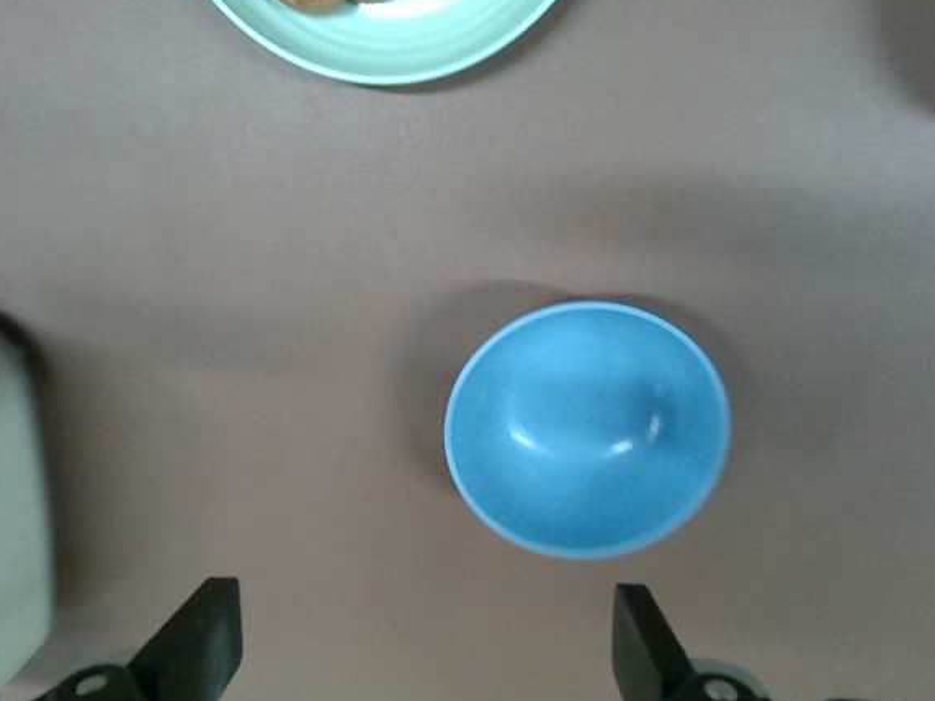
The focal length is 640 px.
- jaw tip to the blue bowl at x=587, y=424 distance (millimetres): 210
